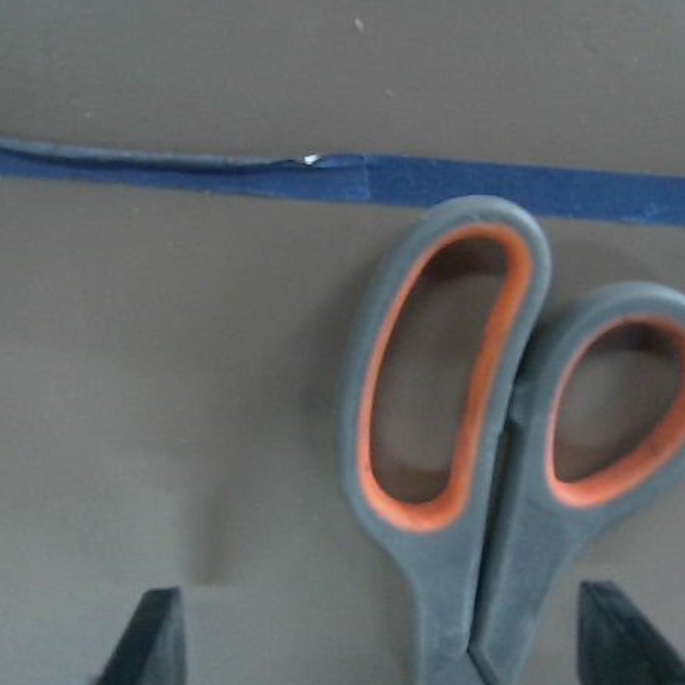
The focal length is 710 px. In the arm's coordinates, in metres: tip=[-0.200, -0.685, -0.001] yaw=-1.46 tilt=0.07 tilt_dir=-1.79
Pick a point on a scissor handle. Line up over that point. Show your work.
Scissor handle: pixel (434, 538)
Going straight down, the gripper lands at: (376, 608)
Gap right in the image ≈ 0.013 m
Gap up in the image ≈ 0.018 m
Image right, in the arm's axes = (cos(yaw), sin(yaw)) = (cos(-1.46), sin(-1.46)) = (0.111, -0.994)
Image up, in the arm's axes = (-sin(yaw), cos(yaw)) = (0.994, 0.111)
Move = gap right × image right + gap up × image up = 0.013 × (0.111, -0.994) + 0.018 × (0.994, 0.111) = (0.019, -0.011) m
Target = tip + move = (-0.200, -0.685) + (0.019, -0.011) = (-0.181, -0.696) m
Distance to move = √(0.019² + (-0.011)²) = 0.022 m
Lined up already (within 0.02 m)? 0.022 ≥ 0.02, so no
